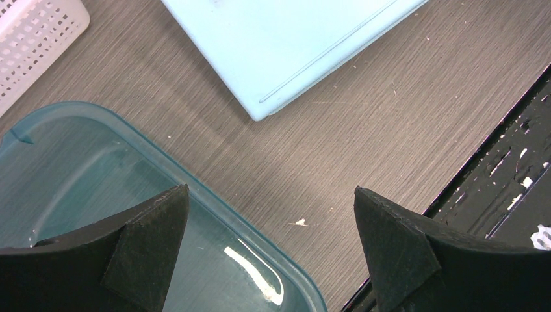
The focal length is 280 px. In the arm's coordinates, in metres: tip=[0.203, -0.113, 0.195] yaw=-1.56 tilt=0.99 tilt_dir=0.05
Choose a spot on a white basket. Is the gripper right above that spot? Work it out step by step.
White basket: at (43, 24)
Spot straight below the gripper: (281, 190)
Offset right in the picture ≈ -0.246 m
Offset up in the picture ≈ 0.173 m
Picture right, in the arm's axes = (cos(yaw), sin(yaw)) = (cos(-1.56), sin(-1.56)) = (0.011, -1.000)
Picture up, in the arm's axes = (-sin(yaw), cos(yaw)) = (1.000, 0.011)
Move = offset right * picture right + offset up * picture up = -0.246 * (0.011, -1.000) + 0.173 * (1.000, 0.011) = (0.170, 0.248) m
New position = tip + move = (0.203, -0.113) + (0.170, 0.248) = (0.373, 0.135) m
Length of the move = sqrt(0.170^2 + 0.248^2) = 0.301 m
Lined up (within 0.02 m)? 0.301 >= 0.02, so no
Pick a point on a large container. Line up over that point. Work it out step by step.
Large container: at (83, 167)
Spot straight below the gripper: (281, 190)
Offset right in the picture ≈ -0.244 m
Offset up in the picture ≈ 0.029 m
Picture right, in the arm's axes = (cos(yaw), sin(yaw)) = (cos(-1.56), sin(-1.56)) = (0.011, -1.000)
Picture up, in the arm's axes = (-sin(yaw), cos(yaw)) = (1.000, 0.011)
Move = offset right * picture right + offset up * picture up = -0.244 * (0.011, -1.000) + 0.029 * (1.000, 0.011) = (0.026, 0.244) m
New position = tip + move = (0.203, -0.113) + (0.026, 0.244) = (0.229, 0.131) m
Length of the move = sqrt(0.026^2 + 0.244^2) = 0.245 m
Already lined up (within 0.02 m)? 0.245 >= 0.02, so no
